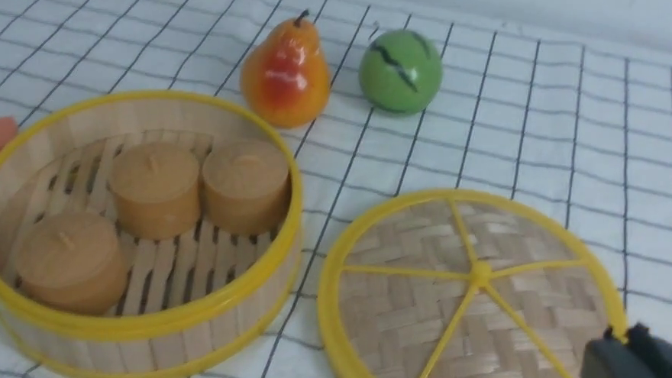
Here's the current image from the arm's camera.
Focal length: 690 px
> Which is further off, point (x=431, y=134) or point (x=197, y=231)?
point (x=431, y=134)
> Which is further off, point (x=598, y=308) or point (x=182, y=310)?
point (x=598, y=308)
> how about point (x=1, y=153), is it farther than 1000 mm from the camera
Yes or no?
no
